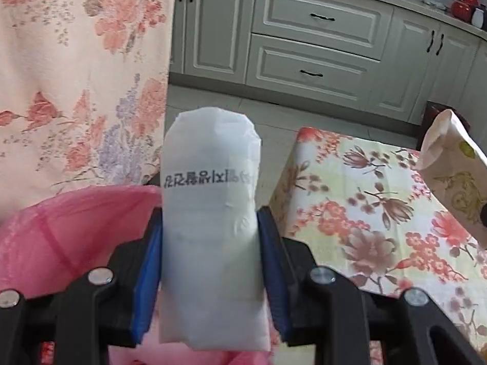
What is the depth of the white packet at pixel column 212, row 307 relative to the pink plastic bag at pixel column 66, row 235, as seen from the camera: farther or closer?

closer

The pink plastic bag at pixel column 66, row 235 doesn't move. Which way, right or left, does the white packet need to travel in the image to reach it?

left

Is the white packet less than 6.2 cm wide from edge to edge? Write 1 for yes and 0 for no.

1

